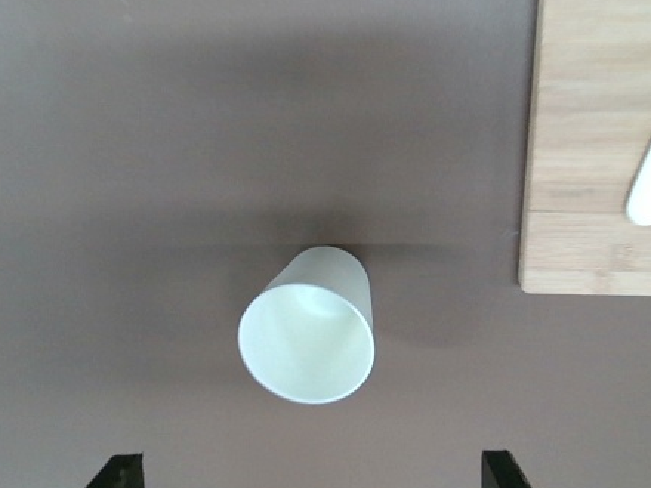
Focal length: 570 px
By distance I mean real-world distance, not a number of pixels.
dist pixel (3, 42) to pixel (617, 373) - 45 cm
pixel (275, 249) ↔ pixel (283, 261) distance - 1 cm
pixel (176, 170) z distance from camera - 38 cm
line length pixel (410, 74) to pixel (176, 170) - 16 cm
pixel (127, 392)/pixel (410, 74) closer to camera - pixel (410, 74)
measured depth of pixel (3, 42) - 36 cm
